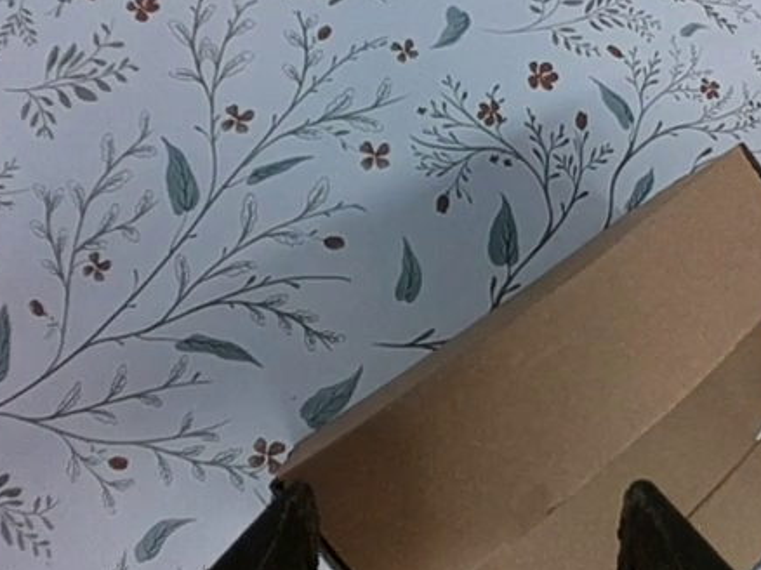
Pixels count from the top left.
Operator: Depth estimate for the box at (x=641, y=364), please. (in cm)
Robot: approximately 15.7 cm
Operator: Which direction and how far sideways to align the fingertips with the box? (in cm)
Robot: 4.8 cm right
